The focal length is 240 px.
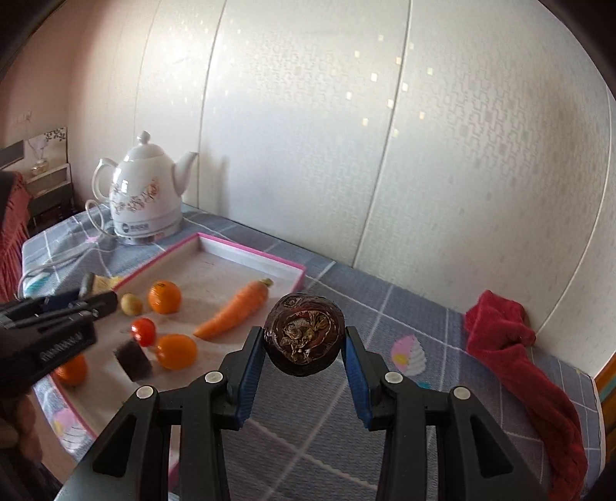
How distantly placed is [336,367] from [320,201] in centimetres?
26.1

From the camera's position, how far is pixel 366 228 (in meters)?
0.361

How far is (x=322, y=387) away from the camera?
0.202 metres

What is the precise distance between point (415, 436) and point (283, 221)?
40.8 centimetres

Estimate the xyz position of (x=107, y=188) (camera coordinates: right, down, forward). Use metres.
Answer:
(-0.900, -0.372, 0.765)

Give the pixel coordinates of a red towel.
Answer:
(520, 355)

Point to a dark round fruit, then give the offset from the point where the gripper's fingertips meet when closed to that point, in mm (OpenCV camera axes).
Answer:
[304,333], offset (0, -7, -23)

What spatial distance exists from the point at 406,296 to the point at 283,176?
0.286m

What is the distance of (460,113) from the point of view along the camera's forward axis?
21.5cm

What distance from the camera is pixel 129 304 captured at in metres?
0.213

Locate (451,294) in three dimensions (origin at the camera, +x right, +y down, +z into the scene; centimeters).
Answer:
(24.3, 4.1, 33.1)

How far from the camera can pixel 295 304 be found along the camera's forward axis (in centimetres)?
11.6

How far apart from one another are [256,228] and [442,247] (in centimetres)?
34.4

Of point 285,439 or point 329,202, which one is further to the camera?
point 329,202

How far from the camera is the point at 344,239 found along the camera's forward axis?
1.271 ft

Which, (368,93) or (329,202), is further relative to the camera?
(329,202)

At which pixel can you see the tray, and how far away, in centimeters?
[250,253], 33.0 centimeters

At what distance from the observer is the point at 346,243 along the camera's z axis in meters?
0.390

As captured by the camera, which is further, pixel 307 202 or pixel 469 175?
pixel 307 202

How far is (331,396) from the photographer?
0.641 ft
